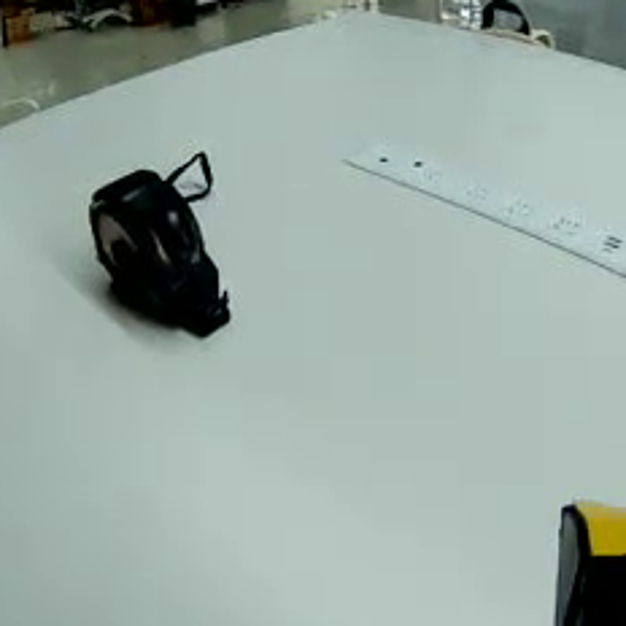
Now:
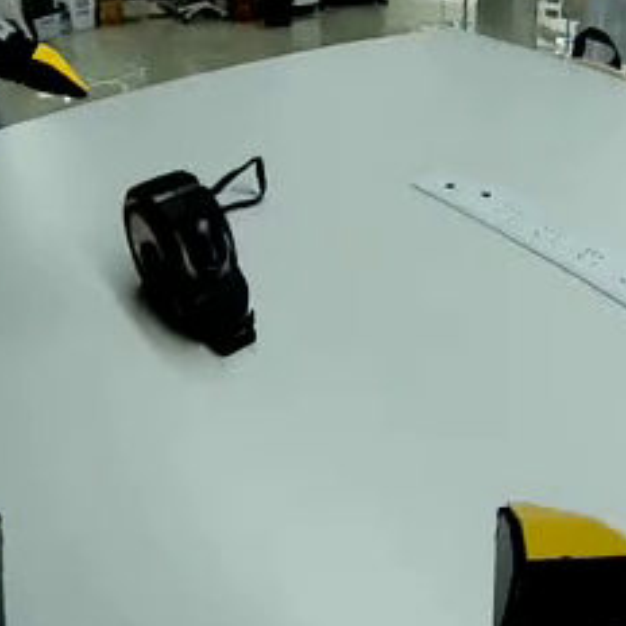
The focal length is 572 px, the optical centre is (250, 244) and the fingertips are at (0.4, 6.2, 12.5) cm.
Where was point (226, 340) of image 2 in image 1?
[203, 322]
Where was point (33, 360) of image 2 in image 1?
[18, 363]
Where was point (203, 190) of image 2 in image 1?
[166, 185]
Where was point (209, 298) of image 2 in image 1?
[183, 284]
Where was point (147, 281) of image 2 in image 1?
[117, 277]
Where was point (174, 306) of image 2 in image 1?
[149, 296]
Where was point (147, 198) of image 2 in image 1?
[115, 198]
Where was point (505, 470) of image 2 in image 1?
[476, 428]
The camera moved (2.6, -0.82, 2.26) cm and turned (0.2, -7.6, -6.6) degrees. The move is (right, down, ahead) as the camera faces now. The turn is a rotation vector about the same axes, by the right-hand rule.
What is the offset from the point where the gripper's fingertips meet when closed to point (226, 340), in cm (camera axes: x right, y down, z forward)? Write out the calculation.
Same point in image 1: (203, 322)
Lens distortion: small
Corrected for the turn = (203, 322) rotated by (-0.2, 7.6, 6.6) degrees = (270, 322)
Shift in x = 270 − 226 = 44 px
Pixels from centre = 270 − 250 = 20 px
Depth = (focal length × move right − pixels from centre × move ahead) ÷ shift = (572 × 2.6 − 20 × 2.26) ÷ 44 = (1487.2 − 45.2) ÷ 44 = 1442 ÷ 44 = 32.8 cm
Right of the camera = (x − centre x) × depth ÷ focal length = (226 − 250) × 32.8 ÷ 572 = -1.4 cm
Down from the camera = (y − centre y) × depth ÷ focal length = (340 − 244) × 32.8 ÷ 572 = 5.5 cm
Offset = (right, down, depth) − fingertips = (-1.4, 5.5, 32.8) − (0.4, 6.2, 12.5) = (-1.8, -0.7, 20.3) cm
Would closing now pinch that exact spot? no
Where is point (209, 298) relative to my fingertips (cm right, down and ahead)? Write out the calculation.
Same point in image 1: (183, 284)
Lens distortion: small
Corrected for the turn = (183, 284) rotated by (-0.2, 7.6, 6.6) degrees = (255, 282)
Shift in x = 255 − 209 = 46 px
Pixels from centre = 255 − 250 = 5 px
Depth = (focal length × move right − pixels from centre × move ahead) ÷ shift = (572 × 2.6 − 5 × 2.26) ÷ 46 = (1487.2 − 11.3) ÷ 46 = 1475.9 ÷ 46 = 32.1 cm
Right of the camera = (x − centre x) × depth ÷ focal length = (209 − 250) × 32.1 ÷ 572 = -2.3 cm
Down from the camera = (y − centre y) × depth ÷ focal length = (298 − 244) × 32.1 ÷ 572 = 3.0 cm
Offset = (right, down, depth) − fingertips = (-2.3, 3.0, 32.1) − (0.4, 6.2, 12.5) = (-2.7, -3.2, 19.6) cm
Would closing now pinch that exact spot? no
